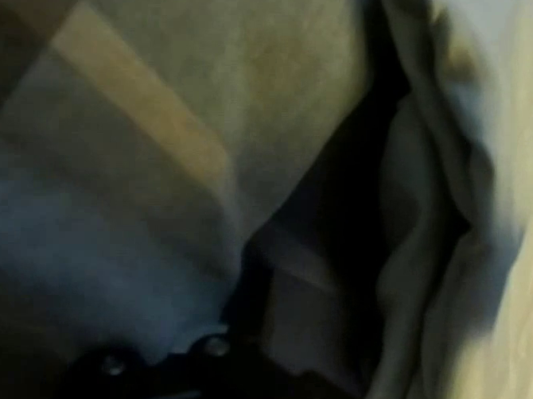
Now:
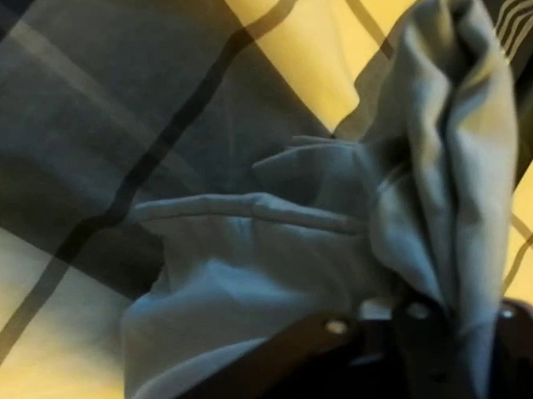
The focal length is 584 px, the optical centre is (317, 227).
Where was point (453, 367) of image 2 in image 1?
on the gripper
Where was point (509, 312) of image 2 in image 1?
on the gripper
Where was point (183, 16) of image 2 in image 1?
out of view
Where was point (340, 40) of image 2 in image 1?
out of view
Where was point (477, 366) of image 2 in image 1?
on the gripper
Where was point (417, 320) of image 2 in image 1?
on the gripper
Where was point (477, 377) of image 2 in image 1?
on the gripper
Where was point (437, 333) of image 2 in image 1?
on the gripper
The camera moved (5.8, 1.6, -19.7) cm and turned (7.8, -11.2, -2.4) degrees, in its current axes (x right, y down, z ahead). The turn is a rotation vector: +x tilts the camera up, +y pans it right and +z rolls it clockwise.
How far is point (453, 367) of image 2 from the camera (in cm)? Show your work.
In image 1: it moves with the camera, so can't triangulate
Depth ≈ 10.0 cm
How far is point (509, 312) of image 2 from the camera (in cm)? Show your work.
In image 1: it moves with the camera, so can't triangulate
Depth ≈ 12.7 cm
